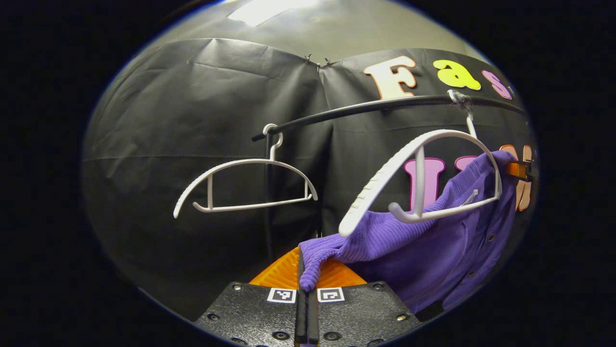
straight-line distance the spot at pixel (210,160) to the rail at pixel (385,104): 40 centimeters
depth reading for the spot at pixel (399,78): 43 centimeters
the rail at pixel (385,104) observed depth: 18 centimeters
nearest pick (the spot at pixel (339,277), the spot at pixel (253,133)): the spot at pixel (339,277)
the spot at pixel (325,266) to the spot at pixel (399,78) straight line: 75 centimeters
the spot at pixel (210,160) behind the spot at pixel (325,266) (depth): 24 centimeters
